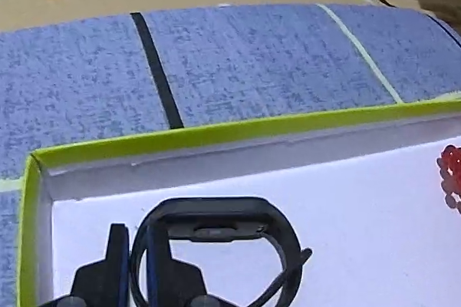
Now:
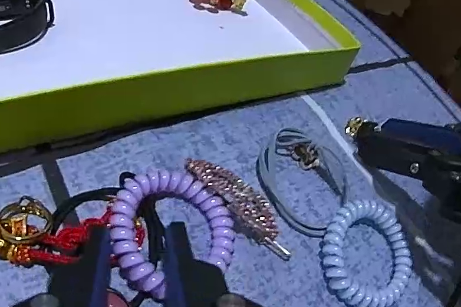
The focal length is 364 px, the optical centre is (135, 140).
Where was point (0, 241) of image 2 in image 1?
out of view
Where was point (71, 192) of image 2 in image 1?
out of view
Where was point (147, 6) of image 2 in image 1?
[403, 208]
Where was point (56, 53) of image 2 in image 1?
out of view
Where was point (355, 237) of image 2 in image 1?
out of view
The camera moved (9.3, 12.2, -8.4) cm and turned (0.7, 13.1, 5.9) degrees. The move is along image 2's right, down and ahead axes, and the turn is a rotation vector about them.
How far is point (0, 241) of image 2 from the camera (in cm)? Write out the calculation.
Same point in image 1: out of view, so can't triangulate
Depth by eye ≈ 12.3 cm
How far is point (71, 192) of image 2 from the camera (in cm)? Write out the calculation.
Same point in image 1: out of view, so can't triangulate
Depth by eye ≈ 14.8 cm
